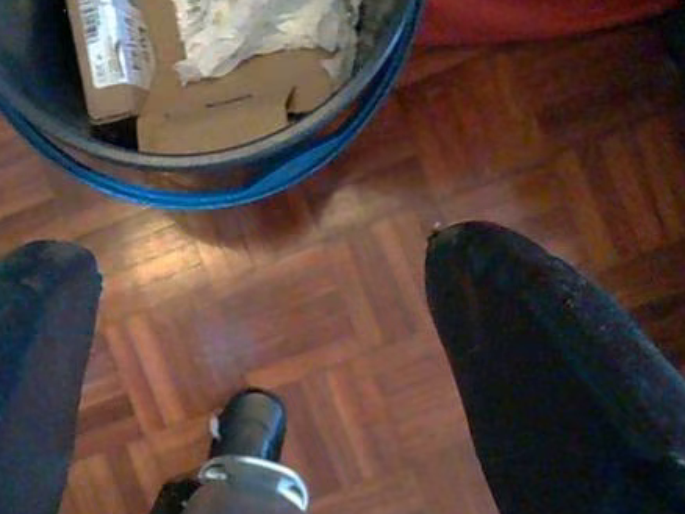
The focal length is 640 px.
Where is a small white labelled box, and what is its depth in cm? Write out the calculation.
Pixel: (107, 38)
Edges: (73, 42), (145, 27)
Apparent span = √((145 − 73)² + (42 − 27)²) = 74 px
Physical span ≈ 6.1 cm
Depth = focal length × physical span ÷ apparent span = 640 × 6.1 ÷ 74 = 52.8 cm
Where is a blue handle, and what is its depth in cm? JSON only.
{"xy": [205, 199], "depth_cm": 46.8}
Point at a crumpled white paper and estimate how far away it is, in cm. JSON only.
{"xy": [272, 5], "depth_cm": 46.8}
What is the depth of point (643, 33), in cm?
61.6
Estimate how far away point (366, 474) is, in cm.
65.7
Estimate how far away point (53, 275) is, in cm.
8.0
